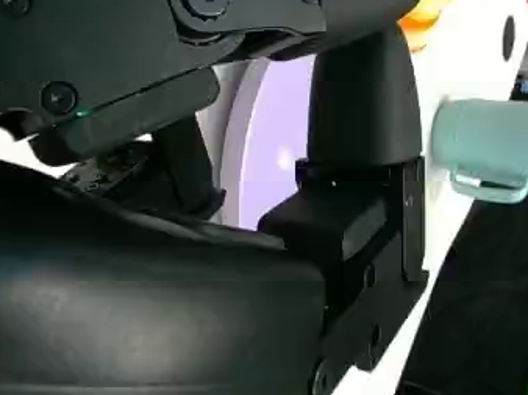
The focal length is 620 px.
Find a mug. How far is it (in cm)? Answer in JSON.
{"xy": [494, 145], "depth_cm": 52.2}
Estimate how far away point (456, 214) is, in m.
0.641
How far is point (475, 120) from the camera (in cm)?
53.6
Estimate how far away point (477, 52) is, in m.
0.638
